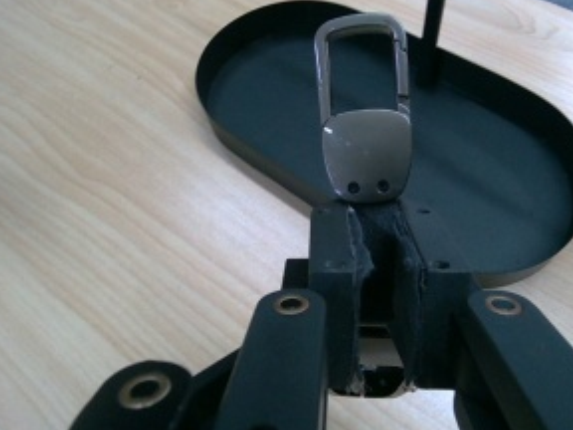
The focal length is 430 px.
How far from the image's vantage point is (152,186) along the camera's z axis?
0.322 metres

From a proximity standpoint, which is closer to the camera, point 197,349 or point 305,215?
point 197,349

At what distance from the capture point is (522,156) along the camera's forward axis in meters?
0.293

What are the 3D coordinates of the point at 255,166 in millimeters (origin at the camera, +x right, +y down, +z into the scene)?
(-21, -35, 312)

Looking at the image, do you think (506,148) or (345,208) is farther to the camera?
(506,148)

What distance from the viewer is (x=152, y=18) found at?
416 millimetres

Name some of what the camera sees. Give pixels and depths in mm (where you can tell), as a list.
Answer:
- silver metal key clip (365, 122): 106 mm
- thin black post (434, 22): 280 mm
- black oval tray (530, 261)

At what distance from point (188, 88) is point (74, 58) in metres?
0.116

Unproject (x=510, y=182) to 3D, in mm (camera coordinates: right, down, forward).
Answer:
(155, -23, 285)

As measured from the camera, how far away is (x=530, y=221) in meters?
0.269

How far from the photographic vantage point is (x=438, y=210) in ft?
0.927

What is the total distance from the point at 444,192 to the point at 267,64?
185 mm

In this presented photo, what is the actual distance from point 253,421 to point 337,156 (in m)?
0.074

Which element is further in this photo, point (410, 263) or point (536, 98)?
point (536, 98)

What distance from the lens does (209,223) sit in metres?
0.301

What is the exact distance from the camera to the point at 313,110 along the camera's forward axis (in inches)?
13.31

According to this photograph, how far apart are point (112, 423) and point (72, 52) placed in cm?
42.4

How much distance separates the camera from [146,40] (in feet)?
1.314
